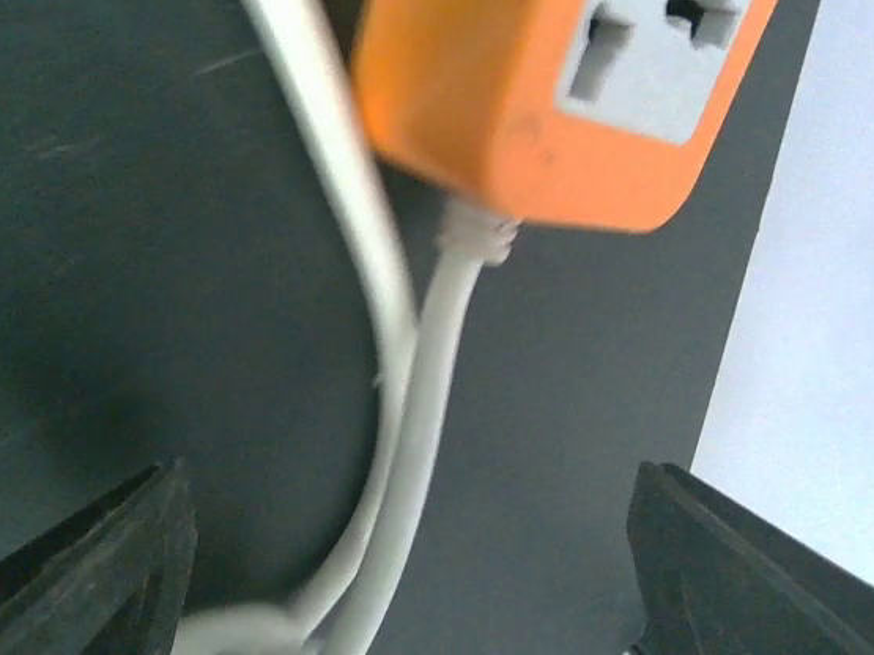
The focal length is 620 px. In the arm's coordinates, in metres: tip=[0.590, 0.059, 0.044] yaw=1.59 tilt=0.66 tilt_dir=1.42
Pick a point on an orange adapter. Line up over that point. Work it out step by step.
Orange adapter: pixel (553, 52)
Spot straight below the gripper: (312, 386)
Error right in the image ≈ 0.021 m
Error up in the image ≈ 0.063 m
Image right, in the arm's axes = (cos(yaw), sin(yaw)) = (cos(1.59), sin(1.59)) = (-0.019, 1.000)
Image up, in the arm's axes = (-sin(yaw), cos(yaw)) = (-1.000, -0.019)
Move = error right · image right + error up · image up = 0.021 · (-0.019, 1.000) + 0.063 · (-1.000, -0.019) = (-0.063, 0.020) m
Goal = tip + move = (0.590, 0.059) + (-0.063, 0.020) = (0.527, 0.079) m
Distance to move = √((-0.063)² + 0.020²) = 0.066 m
Lined up already (within 0.02 m)? 0.066 ≥ 0.02, so no
